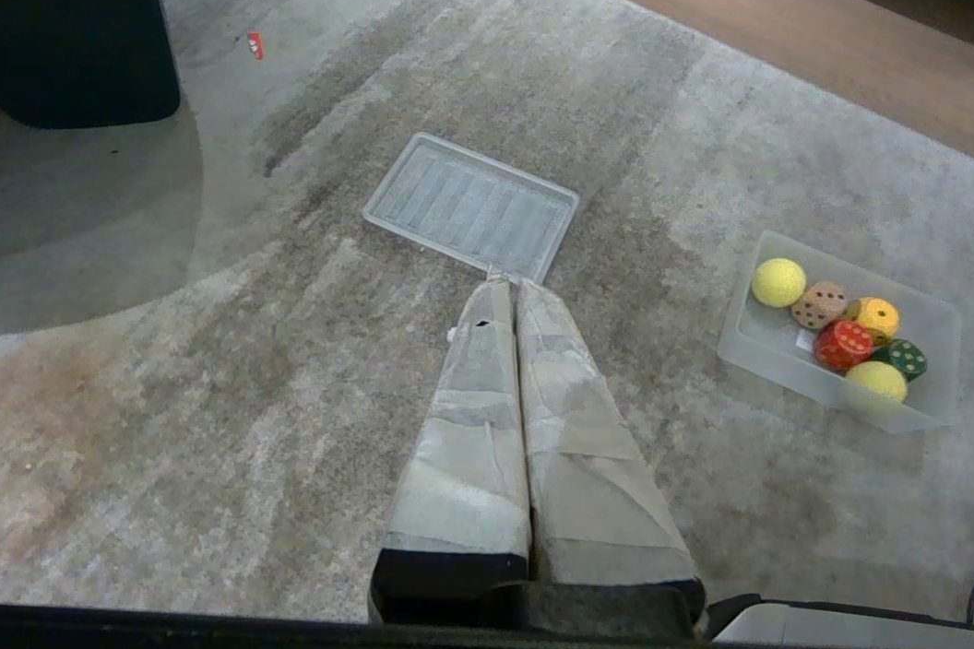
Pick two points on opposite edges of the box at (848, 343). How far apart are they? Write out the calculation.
Physical span ≈ 18.4 cm
Edges: (824, 404), (877, 275)
Span in pixels = √((877 − 824)² + (404 − 275)²) = 139 px
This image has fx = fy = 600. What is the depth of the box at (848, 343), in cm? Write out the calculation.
Depth = focal length × physical span / span in pixels = 600 × 18.4 / 139 = 79.4 cm
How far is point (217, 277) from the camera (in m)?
0.80
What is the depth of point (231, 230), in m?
0.83
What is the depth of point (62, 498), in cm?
66.1
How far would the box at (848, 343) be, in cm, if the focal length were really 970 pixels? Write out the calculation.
Depth = focal length × physical span / span in pixels = 970 × 18.4 / 139 = 128.4 cm
